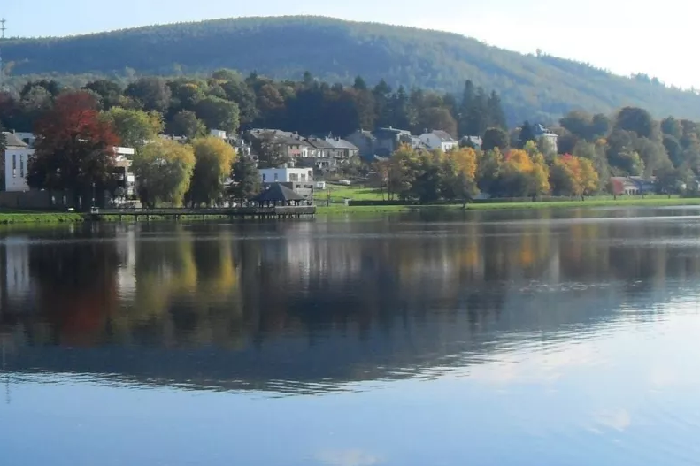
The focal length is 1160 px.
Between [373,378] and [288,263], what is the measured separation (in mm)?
25284

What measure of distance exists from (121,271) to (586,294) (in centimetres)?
1595

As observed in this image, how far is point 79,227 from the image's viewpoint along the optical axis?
7740cm

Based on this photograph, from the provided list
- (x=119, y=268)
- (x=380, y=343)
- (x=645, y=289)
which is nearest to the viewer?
(x=380, y=343)

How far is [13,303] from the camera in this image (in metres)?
29.2

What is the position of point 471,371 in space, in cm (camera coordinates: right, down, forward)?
(201, 233, 1999)

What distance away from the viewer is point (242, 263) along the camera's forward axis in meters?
44.2

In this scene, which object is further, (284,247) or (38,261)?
(284,247)

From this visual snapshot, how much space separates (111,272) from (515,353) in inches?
810

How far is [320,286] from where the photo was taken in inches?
1370

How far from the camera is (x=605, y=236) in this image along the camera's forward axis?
64.1 m

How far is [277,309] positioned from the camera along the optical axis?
2828 centimetres

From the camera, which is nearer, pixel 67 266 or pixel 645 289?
pixel 645 289

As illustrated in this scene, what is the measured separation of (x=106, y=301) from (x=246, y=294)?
3962 mm

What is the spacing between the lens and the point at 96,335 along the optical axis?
2364 centimetres

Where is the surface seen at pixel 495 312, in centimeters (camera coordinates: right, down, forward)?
(343, 189, 2838)

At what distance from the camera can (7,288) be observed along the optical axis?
109 feet

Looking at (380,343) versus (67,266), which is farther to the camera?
(67,266)

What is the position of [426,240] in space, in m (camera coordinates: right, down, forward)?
(3.81, 0.34, 59.65)

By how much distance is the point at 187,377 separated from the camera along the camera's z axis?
1891 cm

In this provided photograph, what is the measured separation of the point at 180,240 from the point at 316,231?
49.0 feet

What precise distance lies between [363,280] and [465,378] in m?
17.1

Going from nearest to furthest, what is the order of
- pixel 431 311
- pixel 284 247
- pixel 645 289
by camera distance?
pixel 431 311 → pixel 645 289 → pixel 284 247
